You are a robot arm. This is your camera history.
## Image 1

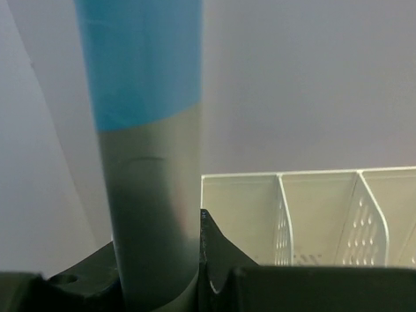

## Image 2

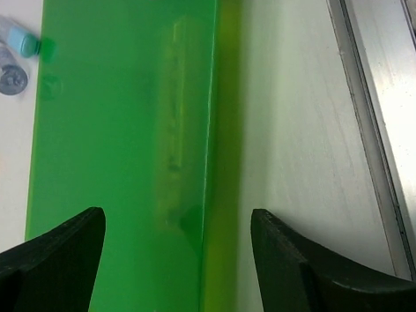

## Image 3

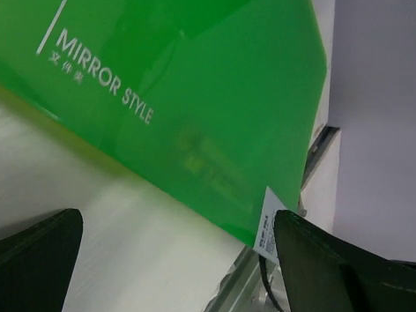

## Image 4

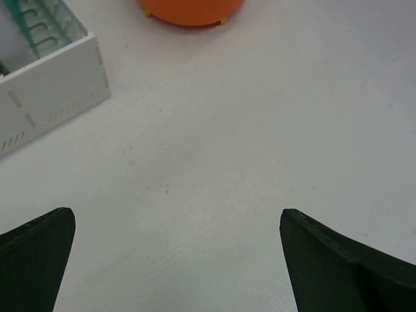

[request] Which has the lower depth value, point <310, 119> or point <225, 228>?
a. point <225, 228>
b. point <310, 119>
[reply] a
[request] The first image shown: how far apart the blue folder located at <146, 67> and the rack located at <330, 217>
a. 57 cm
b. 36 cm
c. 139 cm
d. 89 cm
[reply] b
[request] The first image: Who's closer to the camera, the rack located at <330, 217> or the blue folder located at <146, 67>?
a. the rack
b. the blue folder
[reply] b
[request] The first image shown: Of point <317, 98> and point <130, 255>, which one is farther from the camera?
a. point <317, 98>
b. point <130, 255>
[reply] a
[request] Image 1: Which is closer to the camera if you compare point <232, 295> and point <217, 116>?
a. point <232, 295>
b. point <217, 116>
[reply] a
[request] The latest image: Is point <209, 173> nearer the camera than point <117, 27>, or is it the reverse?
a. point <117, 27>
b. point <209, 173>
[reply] b
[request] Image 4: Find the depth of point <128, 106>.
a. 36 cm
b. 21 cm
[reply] a
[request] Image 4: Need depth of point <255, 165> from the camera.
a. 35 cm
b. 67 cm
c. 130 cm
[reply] a
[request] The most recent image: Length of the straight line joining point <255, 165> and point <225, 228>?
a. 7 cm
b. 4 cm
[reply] a
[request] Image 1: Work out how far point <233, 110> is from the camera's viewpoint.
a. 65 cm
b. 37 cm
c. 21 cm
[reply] b
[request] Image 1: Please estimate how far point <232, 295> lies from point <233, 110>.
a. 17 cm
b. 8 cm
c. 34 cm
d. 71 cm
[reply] c
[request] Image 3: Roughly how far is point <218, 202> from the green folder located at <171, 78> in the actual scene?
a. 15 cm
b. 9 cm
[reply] b
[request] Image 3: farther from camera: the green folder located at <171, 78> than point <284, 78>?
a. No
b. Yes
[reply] a
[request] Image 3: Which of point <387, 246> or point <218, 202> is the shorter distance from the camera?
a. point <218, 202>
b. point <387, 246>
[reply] a
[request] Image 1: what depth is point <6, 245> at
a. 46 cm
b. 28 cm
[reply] b
